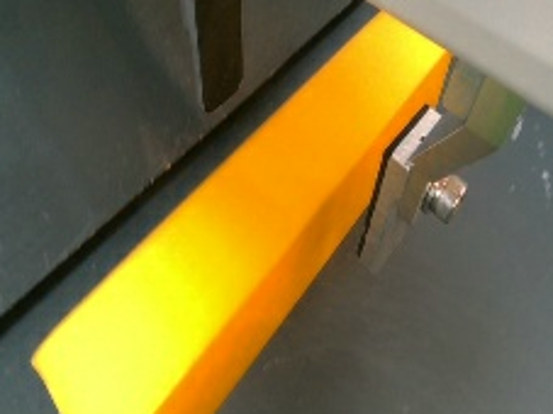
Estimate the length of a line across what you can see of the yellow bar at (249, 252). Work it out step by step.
True size ≈ 5.3 cm
Endpoints: (183, 203), (302, 291)
Apparent size = √((302 − 183)² + (291 − 203)²) = 148 px
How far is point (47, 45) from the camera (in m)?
0.152
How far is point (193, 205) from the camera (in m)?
0.132
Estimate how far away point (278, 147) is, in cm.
14.5
